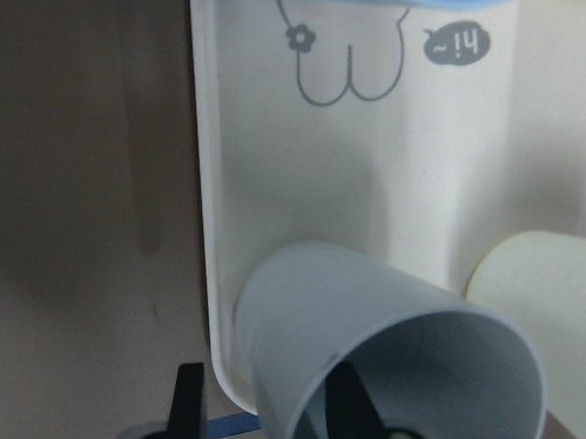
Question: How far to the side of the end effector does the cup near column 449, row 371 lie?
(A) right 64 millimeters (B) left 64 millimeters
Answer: A

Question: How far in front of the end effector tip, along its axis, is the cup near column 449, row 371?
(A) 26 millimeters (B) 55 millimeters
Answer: A

